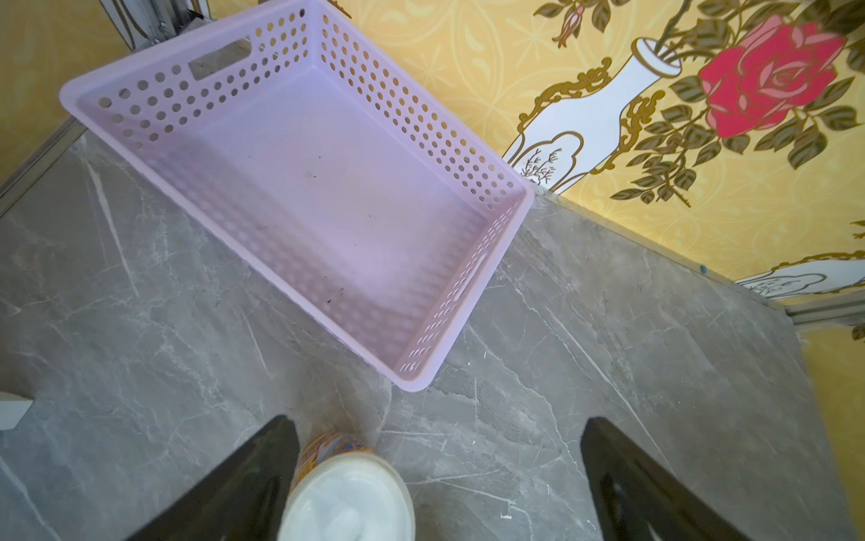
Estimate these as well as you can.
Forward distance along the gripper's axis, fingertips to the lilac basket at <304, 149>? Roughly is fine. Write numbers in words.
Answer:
Thirty-two centimetres.
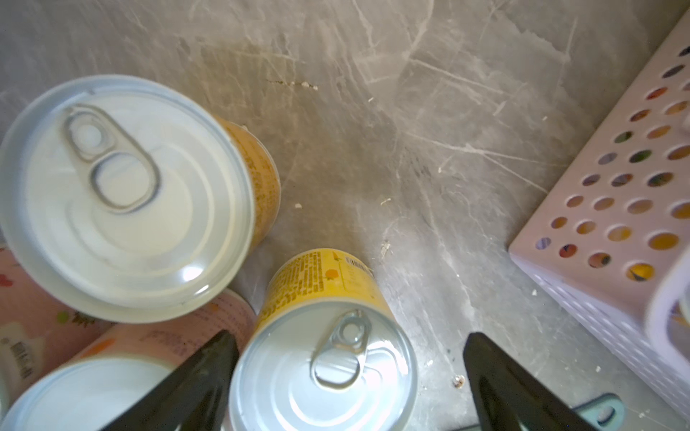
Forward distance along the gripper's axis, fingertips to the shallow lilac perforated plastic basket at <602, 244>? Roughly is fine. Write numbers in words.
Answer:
Three centimetres.
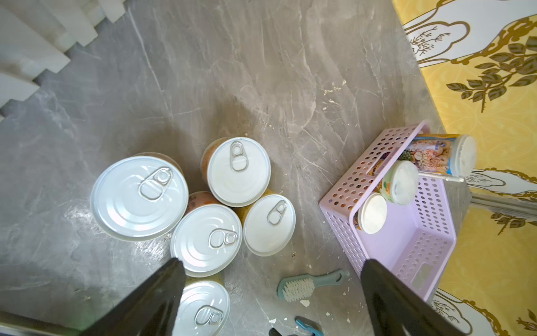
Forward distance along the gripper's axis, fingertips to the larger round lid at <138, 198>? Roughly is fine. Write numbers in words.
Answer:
Eight centimetres.
